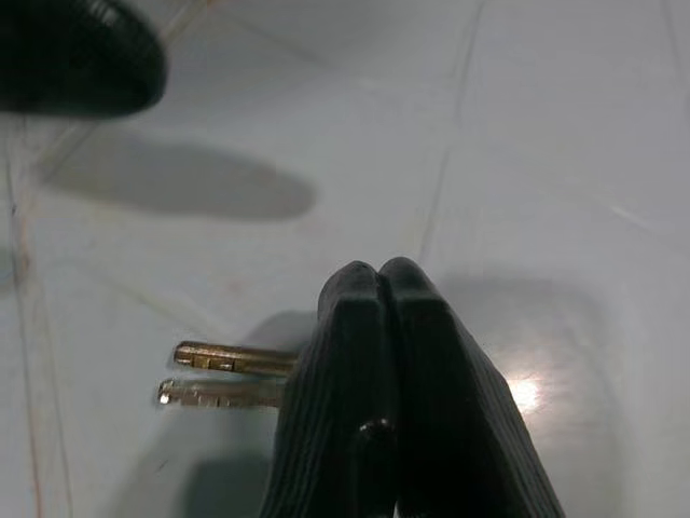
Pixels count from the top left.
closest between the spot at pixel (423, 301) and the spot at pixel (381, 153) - the spot at pixel (423, 301)
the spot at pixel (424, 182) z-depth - 15 cm
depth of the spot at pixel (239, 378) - 11 cm
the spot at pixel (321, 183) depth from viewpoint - 15 cm
